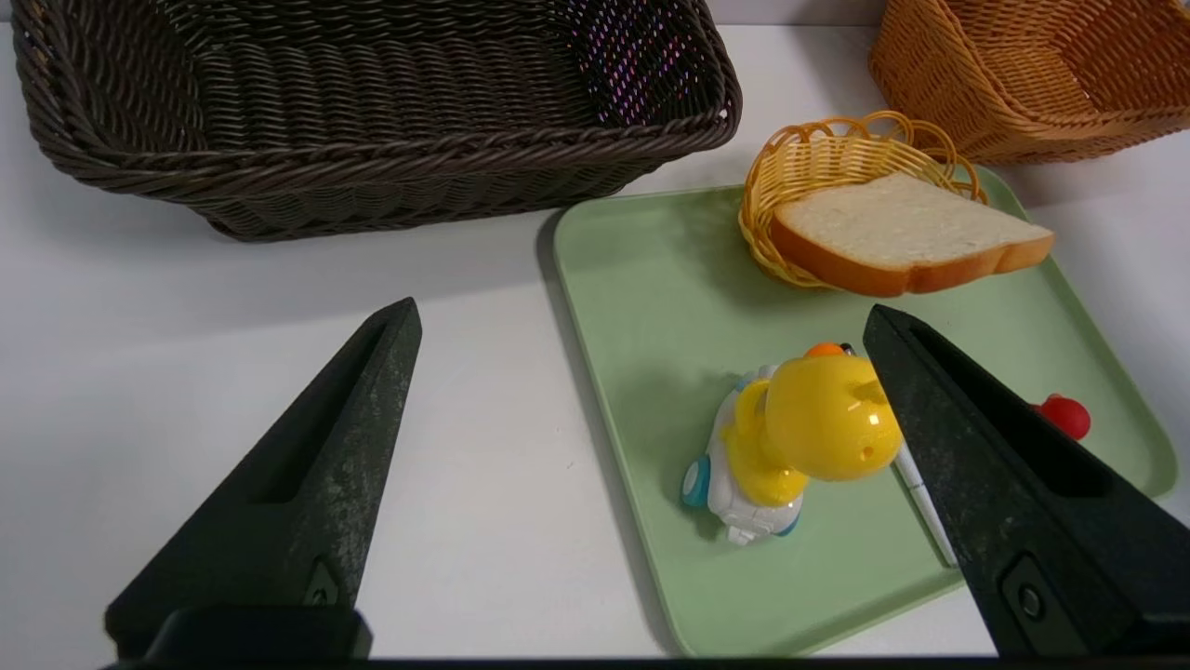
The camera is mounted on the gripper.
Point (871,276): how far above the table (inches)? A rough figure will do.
3 inches

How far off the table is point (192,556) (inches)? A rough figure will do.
9 inches

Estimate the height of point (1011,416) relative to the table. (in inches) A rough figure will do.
9 inches

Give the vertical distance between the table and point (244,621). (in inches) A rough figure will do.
9 inches

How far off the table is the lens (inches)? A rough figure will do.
12 inches

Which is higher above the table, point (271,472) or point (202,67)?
point (271,472)

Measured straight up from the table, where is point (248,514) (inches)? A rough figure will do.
9 inches

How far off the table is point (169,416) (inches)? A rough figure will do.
0 inches

